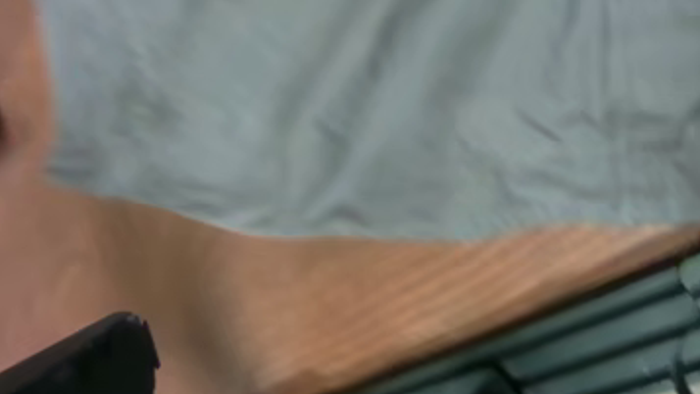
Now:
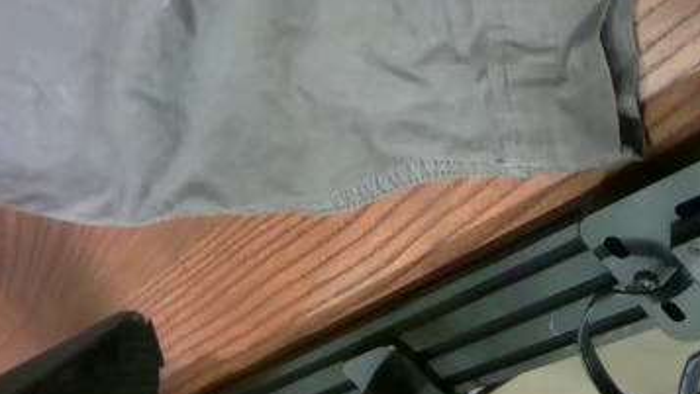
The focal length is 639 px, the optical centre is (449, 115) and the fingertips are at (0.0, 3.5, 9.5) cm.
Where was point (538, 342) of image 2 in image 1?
[627, 376]
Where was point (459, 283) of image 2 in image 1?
[560, 316]
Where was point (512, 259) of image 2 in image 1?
[612, 296]
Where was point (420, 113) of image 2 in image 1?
[552, 165]
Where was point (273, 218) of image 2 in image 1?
[404, 246]
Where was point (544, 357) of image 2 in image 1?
[631, 392]
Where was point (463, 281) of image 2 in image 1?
[564, 315]
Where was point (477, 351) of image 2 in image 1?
[569, 383]
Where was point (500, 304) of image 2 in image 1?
[596, 338]
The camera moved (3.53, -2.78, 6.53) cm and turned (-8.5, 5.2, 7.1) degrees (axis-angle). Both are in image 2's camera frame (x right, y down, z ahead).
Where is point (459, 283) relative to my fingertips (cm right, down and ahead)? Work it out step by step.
In image 1: (560, 316)
Lens distortion: small
With the camera's turn undone = (560, 316) rotated by (8.5, -5.2, -7.1) degrees = (516, 203)
Disparity in y = 203 - 283 = -80 px
Pixels from centre = 203 - 115 = 88 px
Depth = (focal length × move down - pixels from centre × move ahead) / disparity = (639 × (-2.78) - 88 × 6.53) / (-80) = (-1776.42 - 574.64) / (-80) = -2351.06 / (-80) = 29.4 cm
Right of the camera = (x - centre x) × depth / focal length = (459 - 449) × 29.4 / 639 = 0.5 cm
Down from the camera = (y - centre y) × depth / focal length = (283 - 115) × 29.4 / 639 = 7.7 cm
From the fingertips = (right, down, depth) - fingertips = (0.5, 7.7, 29.4) - (0.0, 3.5, 9.5) = (0.5, 4.2, 19.9) cm
Between the fingers? no
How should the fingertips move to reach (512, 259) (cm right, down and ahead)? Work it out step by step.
In image 1: (612, 296)
Lens distortion: small
With the camera's turn undone = (612, 296) rotated by (8.5, -5.2, -7.1) degrees = (562, 178)
Disparity in y = 178 - 259 = -81 px
Pixels from centre = 178 - 115 = 63 px
Depth = (focal length × move down - pixels from centre × move ahead) / disparity = (639 × (-2.78) - 63 × 6.53) / (-81) = (-1776.42 - 411.39) / (-81) = -2187.81 / (-81) = 27.0 cm
Right of the camera = (x - centre x) × depth / focal length = (512 - 449) × 27.0 / 639 = 2.7 cm
Down from the camera = (y - centre y) × depth / focal length = (259 - 115) × 27.0 / 639 = 6.1 cm
From the fingertips = (right, down, depth) - fingertips = (2.7, 6.1, 27.0) - (0.0, 3.5, 9.5) = (2.7, 2.6, 17.5) cm
Between the fingers? no
